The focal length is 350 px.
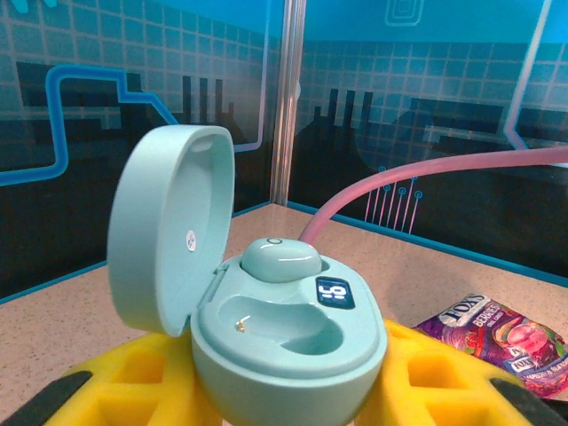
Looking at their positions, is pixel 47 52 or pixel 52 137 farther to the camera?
pixel 52 137

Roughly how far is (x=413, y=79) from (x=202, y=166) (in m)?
0.760

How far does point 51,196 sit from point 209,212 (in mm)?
506

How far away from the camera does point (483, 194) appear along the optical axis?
710 millimetres

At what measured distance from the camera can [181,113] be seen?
2.131 feet

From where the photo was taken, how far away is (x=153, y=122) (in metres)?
0.605

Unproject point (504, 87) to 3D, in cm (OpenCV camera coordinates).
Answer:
(41.9, -23.7, 64.9)

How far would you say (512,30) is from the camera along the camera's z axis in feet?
2.042

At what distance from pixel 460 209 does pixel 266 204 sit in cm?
47.9

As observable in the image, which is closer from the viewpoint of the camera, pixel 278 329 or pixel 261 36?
pixel 278 329

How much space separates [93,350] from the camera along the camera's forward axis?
1.230 feet

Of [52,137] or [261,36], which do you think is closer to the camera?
[52,137]

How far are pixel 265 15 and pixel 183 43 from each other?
0.824 ft

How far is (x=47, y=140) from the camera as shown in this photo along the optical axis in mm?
471

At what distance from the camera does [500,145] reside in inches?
26.56

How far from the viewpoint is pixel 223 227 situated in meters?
0.102

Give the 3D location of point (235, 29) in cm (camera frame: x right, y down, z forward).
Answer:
(-10.0, -37.7, 70.9)
